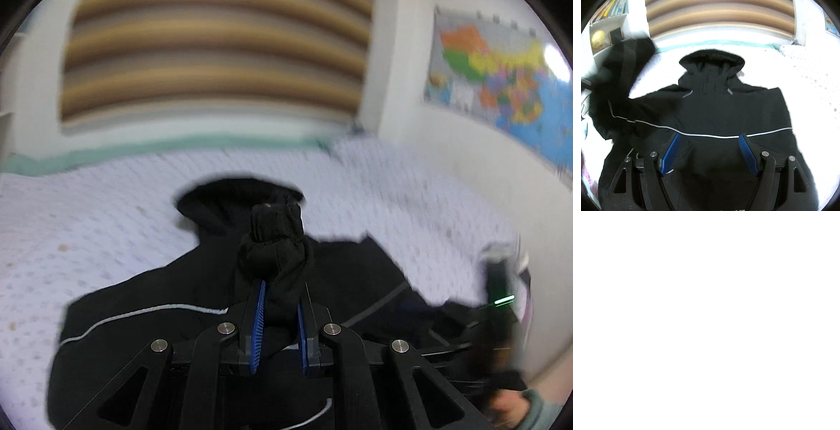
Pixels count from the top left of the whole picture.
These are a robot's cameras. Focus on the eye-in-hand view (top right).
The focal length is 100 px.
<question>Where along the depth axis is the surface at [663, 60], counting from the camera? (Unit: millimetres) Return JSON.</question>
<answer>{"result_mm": 579}</answer>
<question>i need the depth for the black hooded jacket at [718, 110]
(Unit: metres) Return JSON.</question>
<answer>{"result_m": 0.236}</answer>
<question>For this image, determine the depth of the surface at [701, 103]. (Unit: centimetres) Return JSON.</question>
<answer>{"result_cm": 25.7}</answer>
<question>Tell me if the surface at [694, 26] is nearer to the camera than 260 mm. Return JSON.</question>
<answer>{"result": false}</answer>
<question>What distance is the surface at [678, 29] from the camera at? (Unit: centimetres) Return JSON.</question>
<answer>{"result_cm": 64.8}</answer>
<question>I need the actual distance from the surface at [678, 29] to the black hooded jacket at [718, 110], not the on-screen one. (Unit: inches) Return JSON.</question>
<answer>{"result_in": 35.0}</answer>
